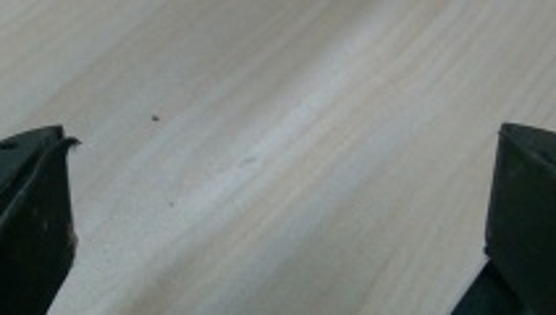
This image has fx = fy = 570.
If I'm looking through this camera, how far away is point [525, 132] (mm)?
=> It's 95 millimetres away.
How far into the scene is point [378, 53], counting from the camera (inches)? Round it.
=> 6 inches.
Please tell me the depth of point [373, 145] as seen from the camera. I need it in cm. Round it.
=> About 15 centimetres.
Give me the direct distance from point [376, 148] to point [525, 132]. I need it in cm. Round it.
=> Straight line: 6 centimetres.
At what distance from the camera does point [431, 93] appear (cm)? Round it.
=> The camera is 16 centimetres from point [431, 93].
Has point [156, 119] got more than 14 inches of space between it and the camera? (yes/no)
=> No
